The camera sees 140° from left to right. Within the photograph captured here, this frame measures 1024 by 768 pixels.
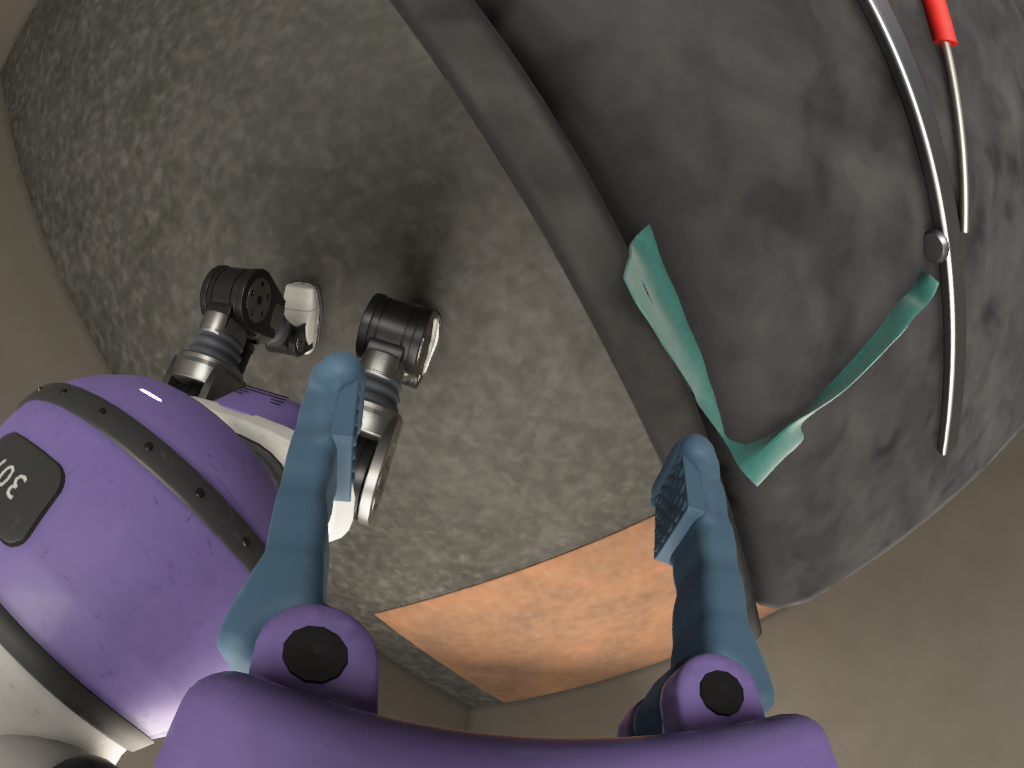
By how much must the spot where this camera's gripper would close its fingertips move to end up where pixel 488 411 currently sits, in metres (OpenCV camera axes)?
(-0.068, 0.061, 1.029)

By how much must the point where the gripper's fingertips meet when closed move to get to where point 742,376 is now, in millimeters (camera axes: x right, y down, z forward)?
(115, -19, 58)

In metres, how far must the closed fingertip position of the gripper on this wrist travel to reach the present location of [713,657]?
0.090

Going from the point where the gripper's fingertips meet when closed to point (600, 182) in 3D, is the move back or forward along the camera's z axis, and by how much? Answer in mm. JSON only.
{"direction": "forward", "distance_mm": 37}

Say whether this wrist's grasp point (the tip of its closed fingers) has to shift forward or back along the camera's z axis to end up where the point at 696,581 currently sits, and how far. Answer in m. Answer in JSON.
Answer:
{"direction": "back", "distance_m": 0.051}

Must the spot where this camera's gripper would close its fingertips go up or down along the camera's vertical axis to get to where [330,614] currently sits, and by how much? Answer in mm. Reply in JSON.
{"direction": "down", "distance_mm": 18}

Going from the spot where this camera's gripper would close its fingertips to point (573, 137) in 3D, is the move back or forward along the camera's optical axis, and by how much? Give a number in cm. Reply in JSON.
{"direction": "forward", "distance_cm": 2.9}

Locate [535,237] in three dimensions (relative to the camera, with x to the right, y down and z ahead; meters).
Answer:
(0.056, -0.350, 0.964)

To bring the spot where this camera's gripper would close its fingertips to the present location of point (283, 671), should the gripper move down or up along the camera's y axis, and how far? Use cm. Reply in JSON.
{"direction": "down", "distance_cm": 2.3}

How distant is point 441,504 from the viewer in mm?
1313

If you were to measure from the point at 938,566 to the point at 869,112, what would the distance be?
241.9 cm

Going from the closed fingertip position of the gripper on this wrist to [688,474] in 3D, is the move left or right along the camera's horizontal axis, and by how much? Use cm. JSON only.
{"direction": "right", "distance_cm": 5.0}

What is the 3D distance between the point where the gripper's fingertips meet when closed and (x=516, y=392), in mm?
1003

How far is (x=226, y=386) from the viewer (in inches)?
24.98

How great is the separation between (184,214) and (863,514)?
153.6 cm

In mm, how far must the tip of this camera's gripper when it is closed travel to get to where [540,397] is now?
1012

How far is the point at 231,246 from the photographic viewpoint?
37.79 inches

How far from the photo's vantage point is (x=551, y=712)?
1.821 metres

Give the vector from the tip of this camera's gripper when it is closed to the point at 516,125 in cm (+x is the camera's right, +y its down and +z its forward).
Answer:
(-0.1, -11.7, 1.0)

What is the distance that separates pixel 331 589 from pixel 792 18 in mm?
2008
